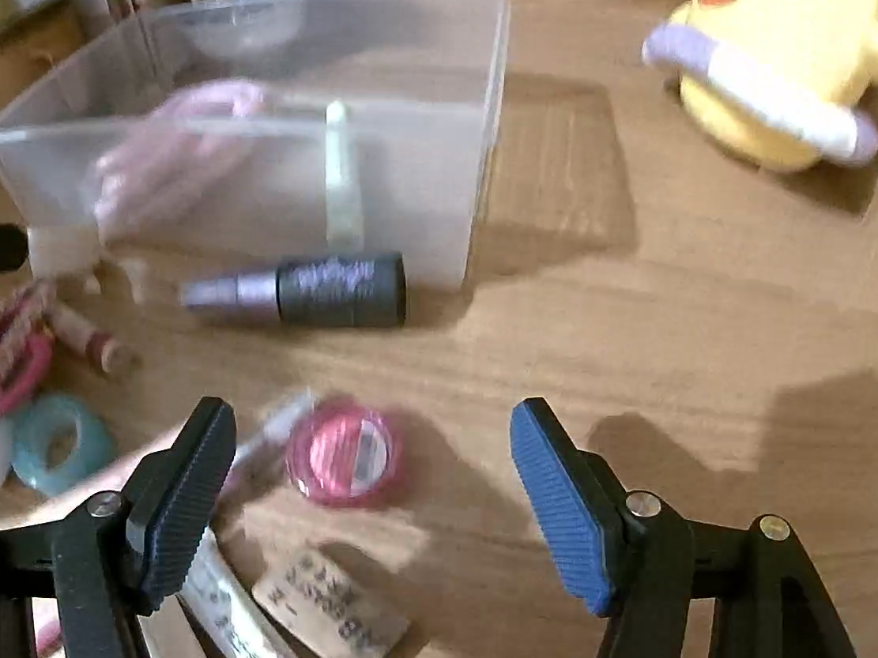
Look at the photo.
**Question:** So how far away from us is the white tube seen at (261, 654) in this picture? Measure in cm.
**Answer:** approx. 9.9cm

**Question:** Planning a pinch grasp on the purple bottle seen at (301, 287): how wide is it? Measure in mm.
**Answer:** approx. 24mm

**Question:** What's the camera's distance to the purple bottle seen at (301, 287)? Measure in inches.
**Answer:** approx. 6.7in

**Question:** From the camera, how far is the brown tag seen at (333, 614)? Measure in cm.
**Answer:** approx. 10.8cm

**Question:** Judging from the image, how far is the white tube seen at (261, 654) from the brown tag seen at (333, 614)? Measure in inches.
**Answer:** approx. 0.9in

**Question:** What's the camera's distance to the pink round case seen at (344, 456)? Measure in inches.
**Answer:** approx. 5.6in

